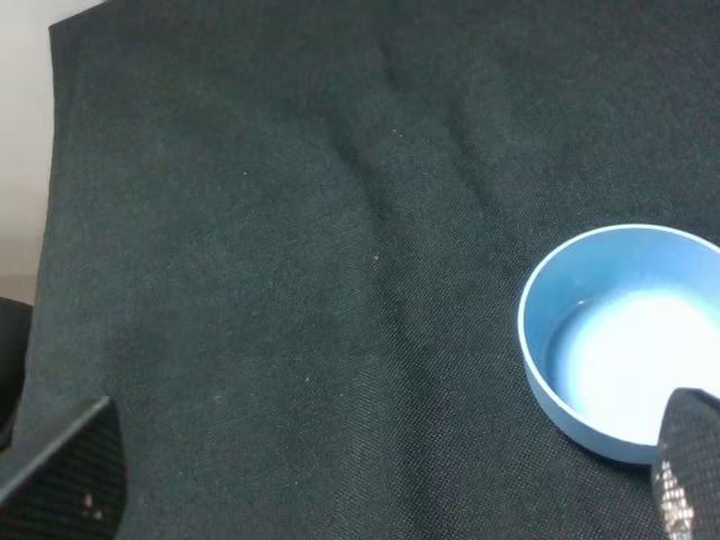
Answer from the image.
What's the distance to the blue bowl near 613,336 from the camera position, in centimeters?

~37.4 cm

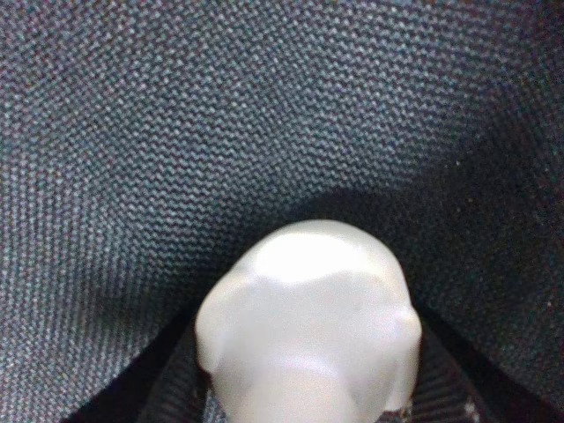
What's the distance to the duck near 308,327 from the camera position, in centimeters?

~9.5 cm

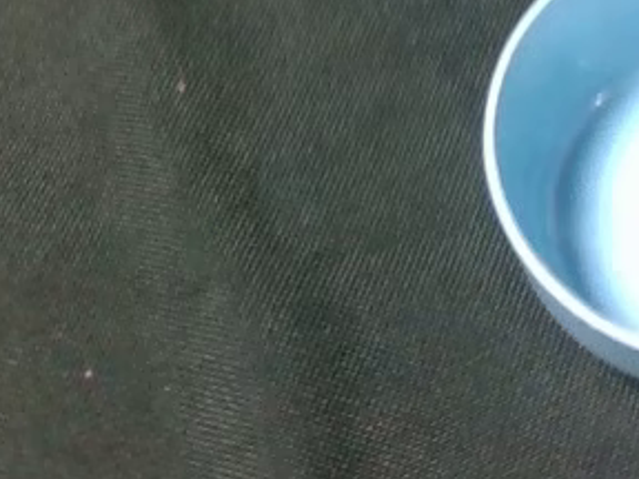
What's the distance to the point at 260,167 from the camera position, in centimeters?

~39.7 cm

